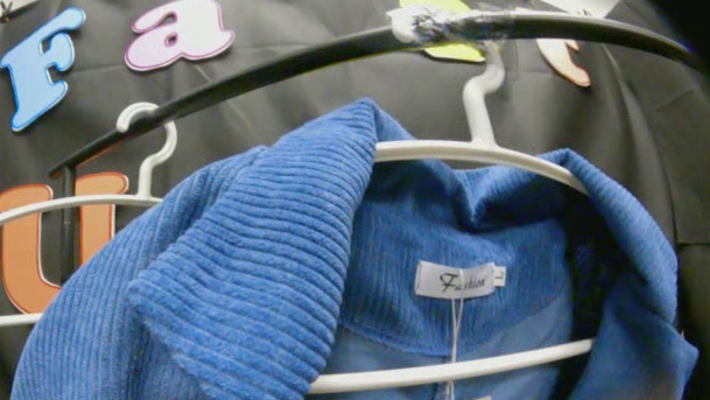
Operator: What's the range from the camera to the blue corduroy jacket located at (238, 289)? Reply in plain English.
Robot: Approximately 0.082 m.
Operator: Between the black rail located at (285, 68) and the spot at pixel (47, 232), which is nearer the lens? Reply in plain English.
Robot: The black rail located at (285, 68) is closest.
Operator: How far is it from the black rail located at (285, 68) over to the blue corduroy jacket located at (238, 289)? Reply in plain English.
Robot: The distance is about 0.157 m.
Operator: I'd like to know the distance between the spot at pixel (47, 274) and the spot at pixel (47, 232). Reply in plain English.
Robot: I'd say 0.086 m.
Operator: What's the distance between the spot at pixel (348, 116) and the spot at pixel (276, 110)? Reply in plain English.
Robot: Straight line: 0.491 m.
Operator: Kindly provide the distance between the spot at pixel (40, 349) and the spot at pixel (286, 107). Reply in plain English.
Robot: That's roughly 0.558 m.
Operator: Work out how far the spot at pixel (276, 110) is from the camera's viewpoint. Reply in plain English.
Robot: The camera is 0.586 m from the spot at pixel (276, 110).
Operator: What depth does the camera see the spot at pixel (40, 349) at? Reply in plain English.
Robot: 0.076 m.
